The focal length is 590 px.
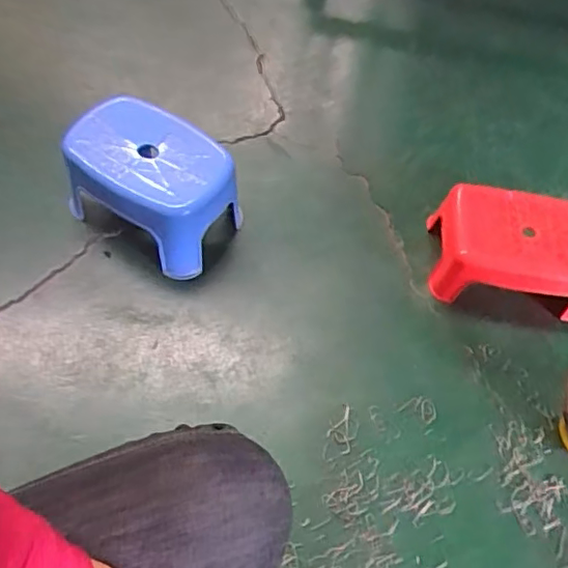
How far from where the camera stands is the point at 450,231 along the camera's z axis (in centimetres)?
93.0

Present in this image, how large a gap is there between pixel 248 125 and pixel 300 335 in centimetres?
39.1

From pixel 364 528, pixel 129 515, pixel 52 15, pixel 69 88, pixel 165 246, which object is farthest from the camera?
pixel 52 15

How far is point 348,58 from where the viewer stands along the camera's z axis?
1194 mm

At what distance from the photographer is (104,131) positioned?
863 mm

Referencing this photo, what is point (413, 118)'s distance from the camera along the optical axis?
1.169 meters

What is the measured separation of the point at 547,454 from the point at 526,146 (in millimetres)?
651

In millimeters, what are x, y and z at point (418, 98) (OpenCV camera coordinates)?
(276, -381, 1224)

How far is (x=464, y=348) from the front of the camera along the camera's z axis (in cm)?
90.2

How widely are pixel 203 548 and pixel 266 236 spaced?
27.38 inches

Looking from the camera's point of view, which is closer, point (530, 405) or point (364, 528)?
point (364, 528)

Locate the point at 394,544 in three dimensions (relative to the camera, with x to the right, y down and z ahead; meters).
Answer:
(0.139, 0.329, 0.750)

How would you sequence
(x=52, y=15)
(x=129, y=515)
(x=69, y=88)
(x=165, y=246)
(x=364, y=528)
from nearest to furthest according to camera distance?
(x=129, y=515)
(x=364, y=528)
(x=165, y=246)
(x=69, y=88)
(x=52, y=15)

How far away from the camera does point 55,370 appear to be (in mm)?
805

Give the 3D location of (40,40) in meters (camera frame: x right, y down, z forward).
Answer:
(-0.502, -0.502, 1.225)

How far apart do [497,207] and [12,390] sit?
748mm

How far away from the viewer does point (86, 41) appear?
1191 mm

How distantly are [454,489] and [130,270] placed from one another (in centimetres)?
55.8

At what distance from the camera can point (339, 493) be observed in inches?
30.33

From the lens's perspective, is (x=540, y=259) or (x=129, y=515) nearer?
(x=129, y=515)

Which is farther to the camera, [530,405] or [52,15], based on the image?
[52,15]

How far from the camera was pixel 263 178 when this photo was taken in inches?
40.52

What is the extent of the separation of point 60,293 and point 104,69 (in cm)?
51.4
